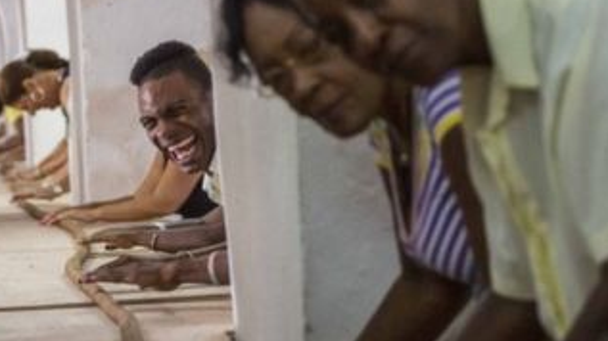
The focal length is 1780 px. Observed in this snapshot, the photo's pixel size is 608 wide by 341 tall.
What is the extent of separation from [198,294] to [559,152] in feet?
12.4

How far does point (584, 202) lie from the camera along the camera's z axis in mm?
2414

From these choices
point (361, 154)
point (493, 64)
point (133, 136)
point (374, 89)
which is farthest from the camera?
point (133, 136)

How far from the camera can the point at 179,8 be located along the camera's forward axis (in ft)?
34.4

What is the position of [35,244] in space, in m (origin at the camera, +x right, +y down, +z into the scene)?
(-1.30, 0.36, 8.57)

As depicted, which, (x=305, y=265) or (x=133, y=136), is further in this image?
(x=133, y=136)

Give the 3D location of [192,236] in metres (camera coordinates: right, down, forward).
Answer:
(-0.43, 0.26, 6.93)

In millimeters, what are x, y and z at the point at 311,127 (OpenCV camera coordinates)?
(16, -91, 3753)

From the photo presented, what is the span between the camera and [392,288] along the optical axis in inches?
134

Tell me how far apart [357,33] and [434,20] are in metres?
0.11

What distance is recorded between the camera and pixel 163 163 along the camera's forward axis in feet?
26.1

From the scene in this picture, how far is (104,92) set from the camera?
10583mm

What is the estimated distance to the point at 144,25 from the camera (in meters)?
10.5

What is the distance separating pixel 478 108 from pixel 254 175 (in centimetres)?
189

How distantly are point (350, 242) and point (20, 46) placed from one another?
16.0 metres

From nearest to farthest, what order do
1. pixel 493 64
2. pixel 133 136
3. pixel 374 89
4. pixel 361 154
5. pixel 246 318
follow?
pixel 493 64, pixel 374 89, pixel 361 154, pixel 246 318, pixel 133 136

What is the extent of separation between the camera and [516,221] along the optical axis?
2611 mm

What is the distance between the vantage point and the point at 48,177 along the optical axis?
1342 centimetres

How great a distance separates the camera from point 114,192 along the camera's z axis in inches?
417

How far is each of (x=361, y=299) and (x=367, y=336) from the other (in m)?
0.43

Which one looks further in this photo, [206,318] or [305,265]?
[206,318]

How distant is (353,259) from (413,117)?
722 millimetres

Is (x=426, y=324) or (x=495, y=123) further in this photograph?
(x=426, y=324)
